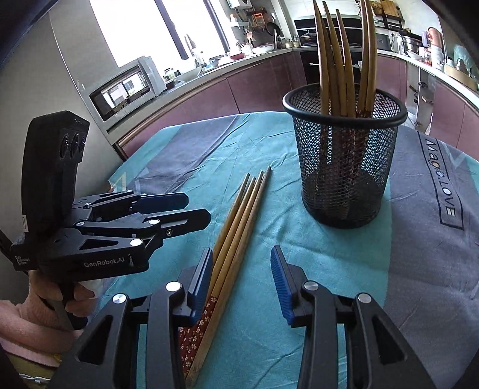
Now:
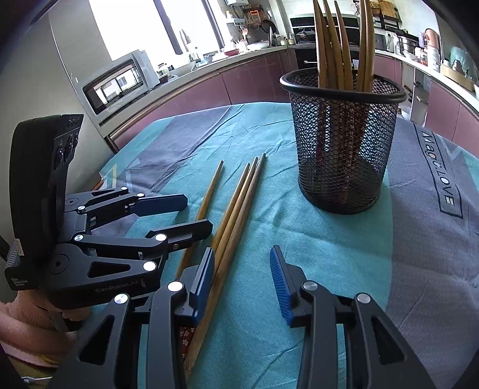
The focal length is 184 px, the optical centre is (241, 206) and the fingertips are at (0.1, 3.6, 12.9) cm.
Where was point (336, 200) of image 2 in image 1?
[338, 215]
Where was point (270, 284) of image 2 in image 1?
[272, 295]
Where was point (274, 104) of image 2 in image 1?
[279, 113]
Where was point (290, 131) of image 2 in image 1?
[295, 142]
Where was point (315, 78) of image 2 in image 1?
[317, 94]
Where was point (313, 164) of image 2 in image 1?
[315, 182]
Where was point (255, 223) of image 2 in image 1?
[260, 237]
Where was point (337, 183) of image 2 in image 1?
[337, 198]
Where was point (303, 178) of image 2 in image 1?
[306, 194]
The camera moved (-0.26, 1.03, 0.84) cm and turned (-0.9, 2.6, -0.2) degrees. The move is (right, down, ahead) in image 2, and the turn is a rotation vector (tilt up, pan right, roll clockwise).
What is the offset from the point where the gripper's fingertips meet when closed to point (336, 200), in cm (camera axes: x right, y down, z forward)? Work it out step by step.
Match in image 1: (338, 215)
Lens distortion: too large to triangulate
Depth by eye ≈ 12.5 cm
Right of the camera ≈ 7.2 cm
Down from the camera ≈ -0.5 cm
Offset = (right, down, depth) - fingertips = (7.2, -0.5, 12.5) - (0.1, 3.6, 12.9) = (7.1, -4.1, -0.4) cm
Would closing now pinch that exact spot? no
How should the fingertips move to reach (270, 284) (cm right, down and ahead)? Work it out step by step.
Match in image 1: (272, 295)
Lens distortion: small
With the camera's turn undone = (272, 295) rotated by (0.9, -2.6, 0.2) degrees = (263, 291)
Parallax in x = 263 - 270 = -7 px, too small to triangulate
Depth by eye ≈ 11.2 cm
Right of the camera ≈ 1.9 cm
Down from the camera ≈ 5.1 cm
Offset = (right, down, depth) - fingertips = (1.9, 5.1, 11.2) - (0.1, 3.6, 12.9) = (1.8, 1.5, -1.7) cm
Would closing now pinch that exact spot? yes
